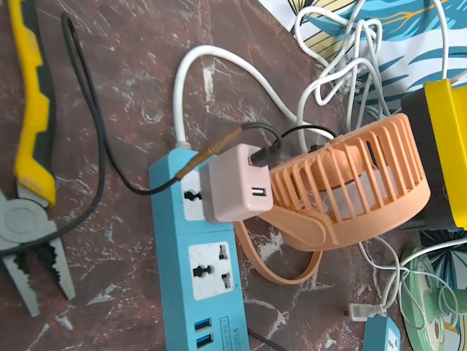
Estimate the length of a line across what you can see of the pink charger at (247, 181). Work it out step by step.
Physical size: about 4.1 cm
Opposite edges: (209, 186), (270, 179)
Size in the image = sqrt((270 - 209)^2 + (186 - 179)^2) = 61 px
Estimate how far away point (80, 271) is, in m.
0.157
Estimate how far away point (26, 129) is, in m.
0.138
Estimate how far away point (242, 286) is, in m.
0.241
